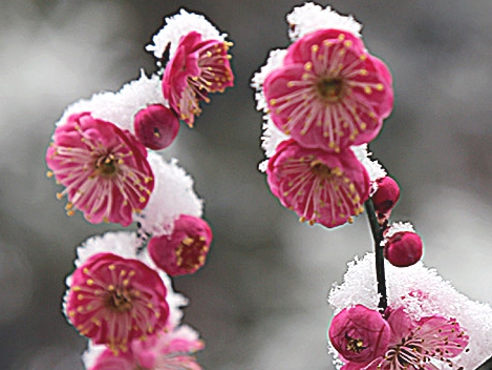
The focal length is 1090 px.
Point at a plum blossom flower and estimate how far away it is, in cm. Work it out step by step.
Position in the image: (329, 90)
Edge pixels: (263, 85), (393, 97)
Apparent size = sqrt((393 - 263)^2 + (97 - 85)^2) = 131 px
Actual size: about 2.6 cm
Distance from the camera = focal length * actual size / apparent size = 1090 * 2.6 / 131 = 21.6 cm
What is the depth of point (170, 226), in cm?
27.6
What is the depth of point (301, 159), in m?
0.22
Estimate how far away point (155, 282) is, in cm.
27.4
